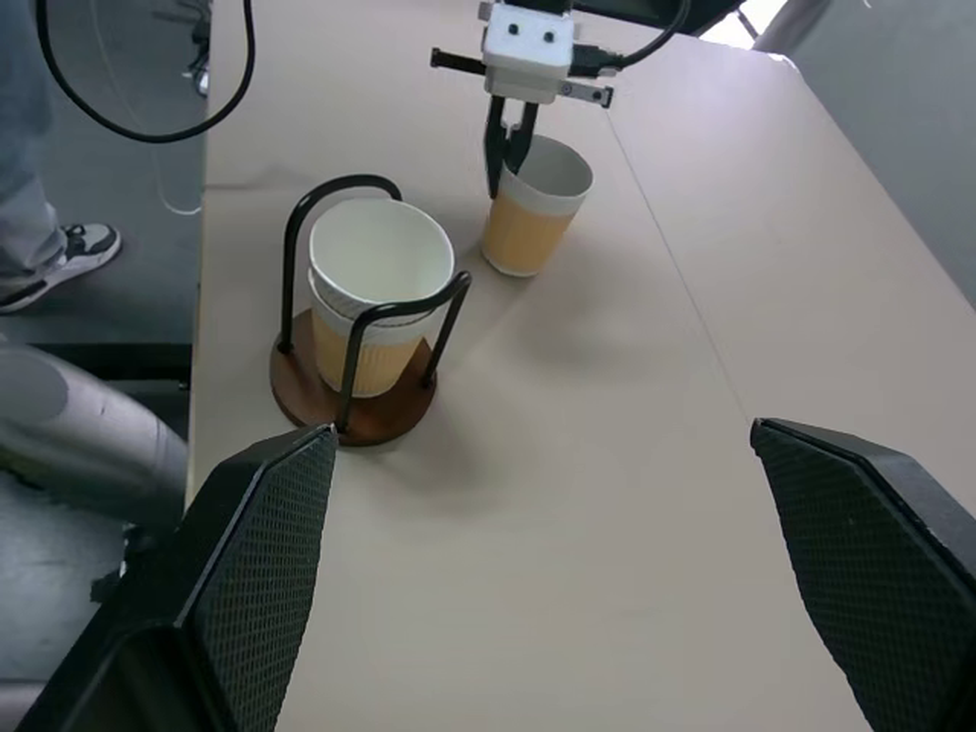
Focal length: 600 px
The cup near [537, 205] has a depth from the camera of 39.6 cm.
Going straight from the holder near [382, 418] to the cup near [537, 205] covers 17.2 cm.
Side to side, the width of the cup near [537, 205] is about 5.5 cm.
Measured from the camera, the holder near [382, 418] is 35.6 cm away.
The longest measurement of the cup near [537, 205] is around 10.0 cm.
